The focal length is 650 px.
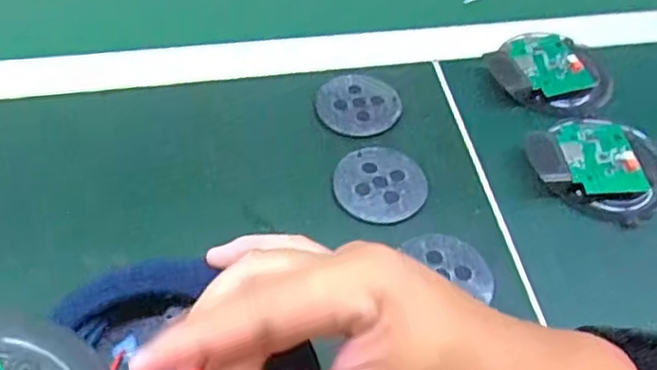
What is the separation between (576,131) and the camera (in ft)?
1.486

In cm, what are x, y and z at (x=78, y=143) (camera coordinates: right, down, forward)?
(-17.6, -2.9, 45.8)

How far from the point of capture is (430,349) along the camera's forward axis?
0.218m

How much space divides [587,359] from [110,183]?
1.042ft

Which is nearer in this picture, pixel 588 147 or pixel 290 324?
pixel 290 324

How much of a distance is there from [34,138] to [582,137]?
1.254 feet

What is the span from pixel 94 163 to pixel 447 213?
0.242 meters

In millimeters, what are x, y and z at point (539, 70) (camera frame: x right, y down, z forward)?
(157, -85, 483)

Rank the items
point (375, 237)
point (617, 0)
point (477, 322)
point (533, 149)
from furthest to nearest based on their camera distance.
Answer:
point (617, 0)
point (533, 149)
point (375, 237)
point (477, 322)

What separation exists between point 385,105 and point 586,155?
142 mm

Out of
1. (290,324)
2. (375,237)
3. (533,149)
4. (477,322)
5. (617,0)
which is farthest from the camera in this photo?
(617,0)

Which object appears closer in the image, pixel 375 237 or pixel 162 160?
pixel 375 237

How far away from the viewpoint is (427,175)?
43.8cm

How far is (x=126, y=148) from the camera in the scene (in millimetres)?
458

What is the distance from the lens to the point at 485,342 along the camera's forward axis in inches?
9.35

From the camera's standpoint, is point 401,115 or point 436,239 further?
point 401,115

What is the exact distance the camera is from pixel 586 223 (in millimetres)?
446

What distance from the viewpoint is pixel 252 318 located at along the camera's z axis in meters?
0.215

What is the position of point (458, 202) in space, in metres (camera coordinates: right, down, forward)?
(0.085, 0.012, 0.427)

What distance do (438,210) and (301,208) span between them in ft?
0.291

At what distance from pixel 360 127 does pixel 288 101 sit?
59mm

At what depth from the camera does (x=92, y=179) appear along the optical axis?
0.440m

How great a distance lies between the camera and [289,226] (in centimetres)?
41.7
